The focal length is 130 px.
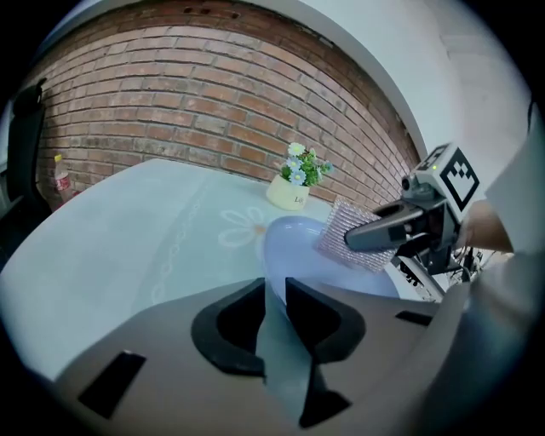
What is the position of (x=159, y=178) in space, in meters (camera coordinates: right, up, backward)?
(-0.277, 0.096, -0.247)

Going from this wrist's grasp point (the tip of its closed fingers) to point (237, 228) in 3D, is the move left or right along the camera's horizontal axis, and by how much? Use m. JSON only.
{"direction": "left", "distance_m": 0.067}

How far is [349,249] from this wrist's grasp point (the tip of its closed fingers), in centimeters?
11.3

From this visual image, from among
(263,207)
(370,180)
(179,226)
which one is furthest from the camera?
(370,180)

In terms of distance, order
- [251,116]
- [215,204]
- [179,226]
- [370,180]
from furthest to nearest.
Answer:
[370,180] → [251,116] → [215,204] → [179,226]

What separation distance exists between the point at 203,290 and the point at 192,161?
46.7cm

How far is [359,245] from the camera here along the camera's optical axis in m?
0.14

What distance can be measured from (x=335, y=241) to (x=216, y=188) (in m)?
0.29

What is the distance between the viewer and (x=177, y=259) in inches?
4.74

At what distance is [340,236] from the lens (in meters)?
0.17

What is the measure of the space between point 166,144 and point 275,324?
58.1cm

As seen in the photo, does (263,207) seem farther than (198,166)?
No

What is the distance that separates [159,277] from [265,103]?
1.767 ft

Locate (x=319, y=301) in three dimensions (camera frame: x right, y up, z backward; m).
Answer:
(0.026, -0.047, -0.062)

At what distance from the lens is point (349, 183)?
0.64 meters

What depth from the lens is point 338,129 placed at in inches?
18.38

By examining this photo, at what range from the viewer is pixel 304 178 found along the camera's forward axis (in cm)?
27.2

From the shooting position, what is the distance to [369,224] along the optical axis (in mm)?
140

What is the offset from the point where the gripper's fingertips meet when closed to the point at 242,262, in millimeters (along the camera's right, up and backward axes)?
(-47, -4, -45)

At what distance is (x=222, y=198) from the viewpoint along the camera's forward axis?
10.85 inches

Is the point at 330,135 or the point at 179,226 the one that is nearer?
the point at 179,226

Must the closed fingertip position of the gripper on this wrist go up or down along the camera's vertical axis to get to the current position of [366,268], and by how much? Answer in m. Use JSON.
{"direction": "down", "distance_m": 0.024}

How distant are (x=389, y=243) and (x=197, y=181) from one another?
40.4 cm

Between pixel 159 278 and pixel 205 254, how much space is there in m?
0.06

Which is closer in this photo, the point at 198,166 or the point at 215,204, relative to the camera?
the point at 215,204

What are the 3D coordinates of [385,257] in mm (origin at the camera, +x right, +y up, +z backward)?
(159, -57, -143)

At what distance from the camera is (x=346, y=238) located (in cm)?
15.8
